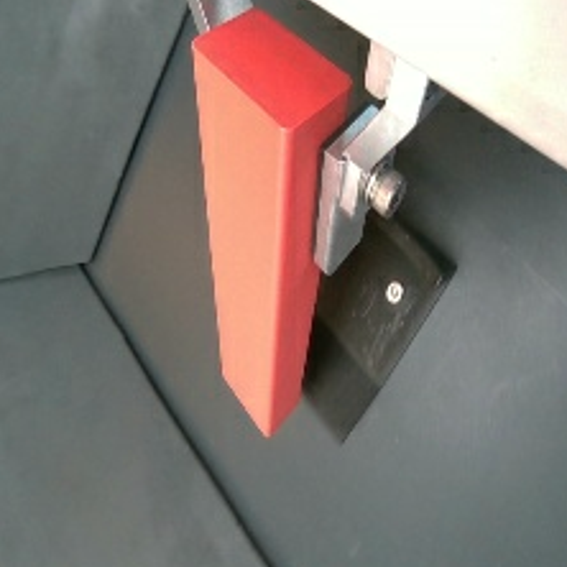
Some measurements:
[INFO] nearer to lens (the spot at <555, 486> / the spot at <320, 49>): The spot at <555, 486>.
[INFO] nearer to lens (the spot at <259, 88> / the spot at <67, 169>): The spot at <259, 88>.
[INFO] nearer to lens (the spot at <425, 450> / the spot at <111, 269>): The spot at <425, 450>.
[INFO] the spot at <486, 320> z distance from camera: 24.7 centimetres.
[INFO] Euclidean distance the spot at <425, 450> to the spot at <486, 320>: 7.5 centimetres.
